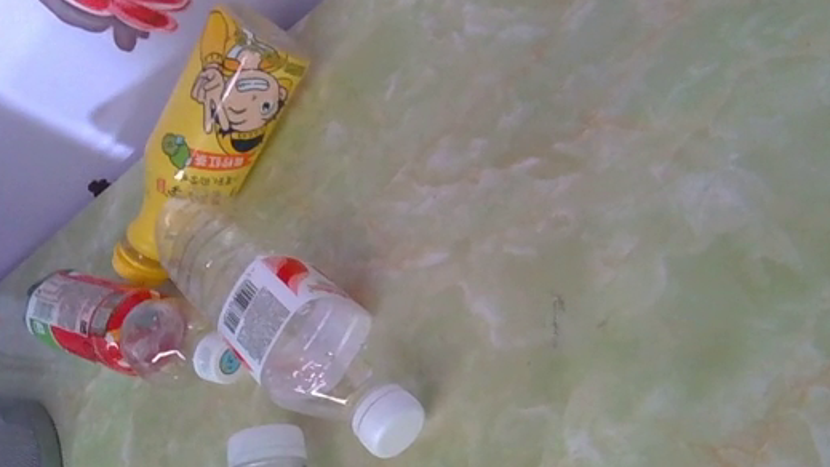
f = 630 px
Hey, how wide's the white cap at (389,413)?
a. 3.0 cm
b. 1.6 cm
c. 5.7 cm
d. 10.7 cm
a. 3.0 cm
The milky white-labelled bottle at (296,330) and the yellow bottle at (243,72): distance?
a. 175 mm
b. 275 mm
a. 175 mm
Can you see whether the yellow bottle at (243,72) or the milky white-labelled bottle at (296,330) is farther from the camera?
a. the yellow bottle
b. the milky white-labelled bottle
a. the yellow bottle
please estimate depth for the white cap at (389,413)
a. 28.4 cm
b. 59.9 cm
a. 28.4 cm
